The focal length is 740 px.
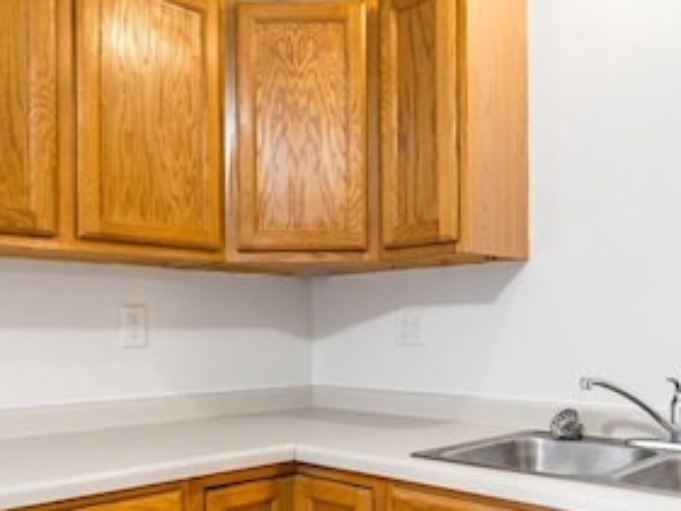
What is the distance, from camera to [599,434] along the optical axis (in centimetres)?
185

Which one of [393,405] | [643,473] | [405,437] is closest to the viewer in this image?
[643,473]

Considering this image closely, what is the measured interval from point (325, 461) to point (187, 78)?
1058mm

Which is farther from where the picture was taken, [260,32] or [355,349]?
[355,349]

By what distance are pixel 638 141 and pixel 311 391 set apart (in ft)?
4.47

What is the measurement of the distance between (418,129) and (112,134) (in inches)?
30.2

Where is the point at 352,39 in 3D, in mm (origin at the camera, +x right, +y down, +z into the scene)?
(36, -582, 2127)

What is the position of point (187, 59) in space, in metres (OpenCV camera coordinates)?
(-0.40, -0.50, 2.03)

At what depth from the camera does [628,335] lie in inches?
72.5

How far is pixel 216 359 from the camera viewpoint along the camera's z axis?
2371 millimetres

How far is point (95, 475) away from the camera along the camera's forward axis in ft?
4.69

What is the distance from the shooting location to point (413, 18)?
79.9 inches

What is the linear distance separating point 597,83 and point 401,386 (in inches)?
41.3

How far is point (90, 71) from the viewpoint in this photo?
182 cm

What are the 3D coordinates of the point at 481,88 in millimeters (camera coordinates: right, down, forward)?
(359, -416, 1942)

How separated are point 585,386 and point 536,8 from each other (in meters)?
1.04

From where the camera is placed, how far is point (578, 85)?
201 centimetres

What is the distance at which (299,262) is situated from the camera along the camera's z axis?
82.4 inches

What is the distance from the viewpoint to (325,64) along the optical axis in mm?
2133

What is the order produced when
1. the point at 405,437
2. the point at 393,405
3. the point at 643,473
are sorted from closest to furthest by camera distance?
1. the point at 643,473
2. the point at 405,437
3. the point at 393,405

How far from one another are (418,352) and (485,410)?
1.04ft

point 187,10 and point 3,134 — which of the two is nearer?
point 3,134

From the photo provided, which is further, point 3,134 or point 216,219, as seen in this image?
point 216,219
